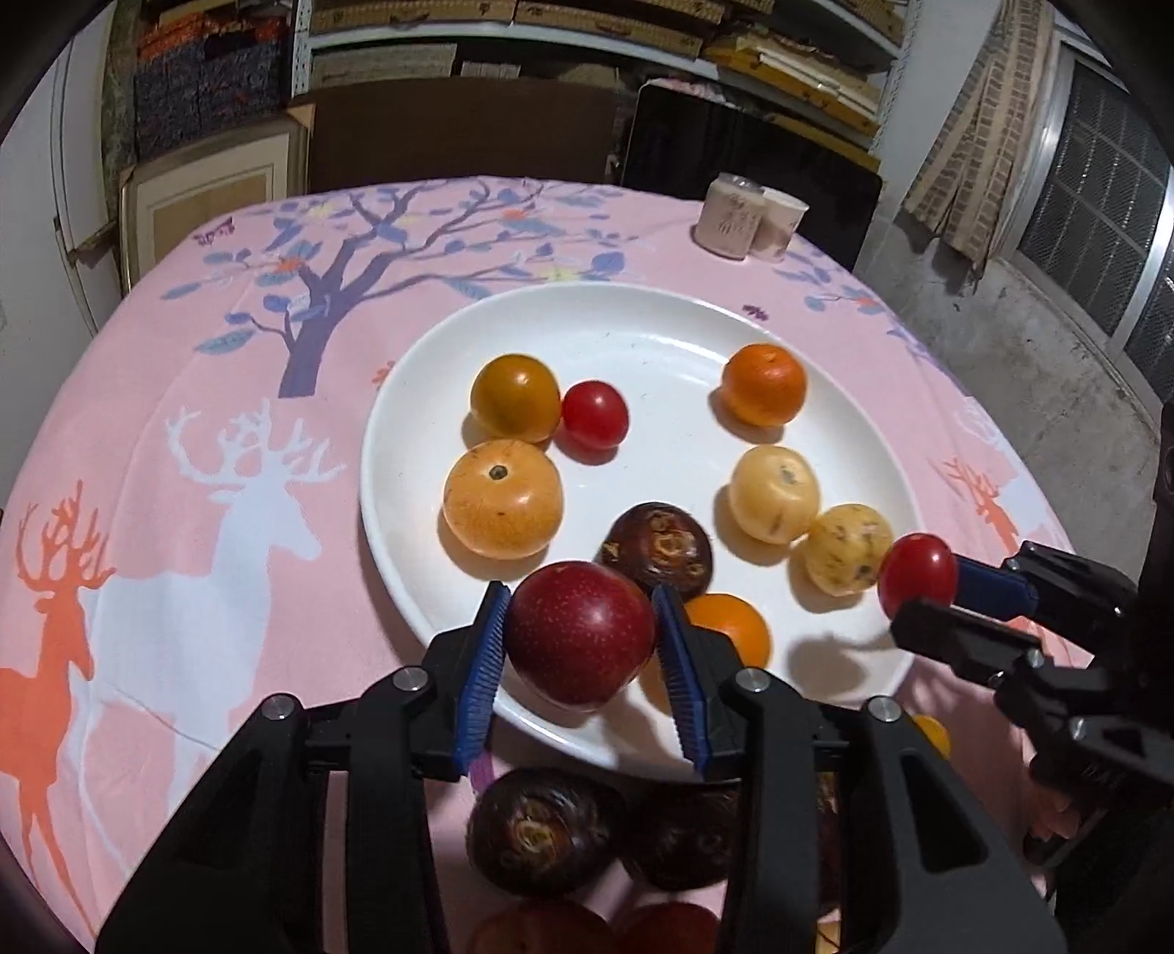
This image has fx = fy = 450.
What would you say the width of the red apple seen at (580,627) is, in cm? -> 3.5
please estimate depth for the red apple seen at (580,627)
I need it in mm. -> 95
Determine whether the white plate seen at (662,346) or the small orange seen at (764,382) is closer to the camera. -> small orange
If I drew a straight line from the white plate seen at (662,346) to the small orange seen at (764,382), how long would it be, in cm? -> 7.4
